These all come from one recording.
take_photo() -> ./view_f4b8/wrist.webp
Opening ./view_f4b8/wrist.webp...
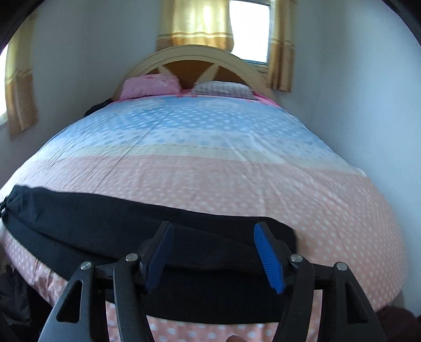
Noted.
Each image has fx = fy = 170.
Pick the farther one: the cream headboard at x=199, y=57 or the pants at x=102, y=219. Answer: the cream headboard
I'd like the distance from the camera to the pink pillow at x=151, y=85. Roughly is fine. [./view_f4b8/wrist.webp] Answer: 1.31 m
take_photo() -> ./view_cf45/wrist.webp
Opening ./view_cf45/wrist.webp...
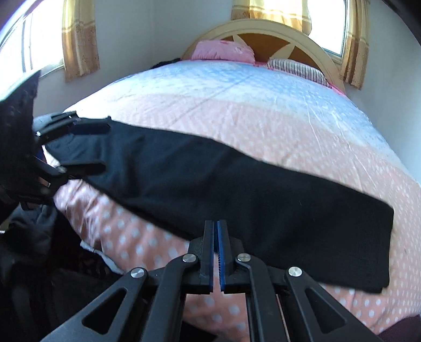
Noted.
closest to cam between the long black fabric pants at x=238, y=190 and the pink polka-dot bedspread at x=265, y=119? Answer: the long black fabric pants
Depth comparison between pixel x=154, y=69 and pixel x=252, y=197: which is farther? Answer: pixel x=154, y=69
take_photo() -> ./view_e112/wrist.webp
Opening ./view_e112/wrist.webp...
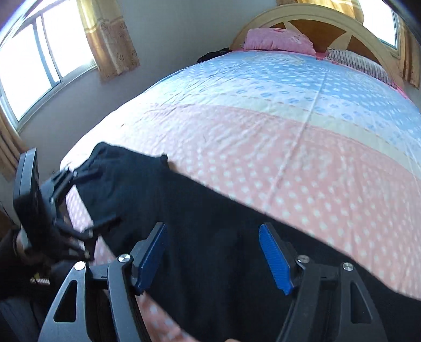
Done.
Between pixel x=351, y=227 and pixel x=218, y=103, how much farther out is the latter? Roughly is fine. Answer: 0.28 m
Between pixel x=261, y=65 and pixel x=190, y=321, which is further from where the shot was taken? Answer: pixel x=261, y=65
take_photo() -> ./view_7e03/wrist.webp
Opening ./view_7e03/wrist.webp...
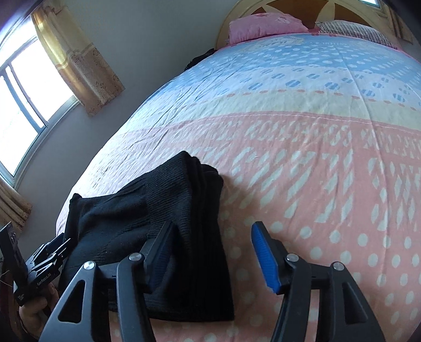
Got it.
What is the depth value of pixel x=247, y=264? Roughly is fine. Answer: 0.11 m
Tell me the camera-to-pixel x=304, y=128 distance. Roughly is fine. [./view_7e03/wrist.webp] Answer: 0.17 m
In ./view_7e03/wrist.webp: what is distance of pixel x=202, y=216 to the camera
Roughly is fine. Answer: 0.13 m
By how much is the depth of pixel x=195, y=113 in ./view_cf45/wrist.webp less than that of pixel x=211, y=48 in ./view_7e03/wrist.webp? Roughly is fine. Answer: 1.10 m
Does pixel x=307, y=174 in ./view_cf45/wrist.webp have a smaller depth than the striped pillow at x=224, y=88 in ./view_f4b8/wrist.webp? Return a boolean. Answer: true
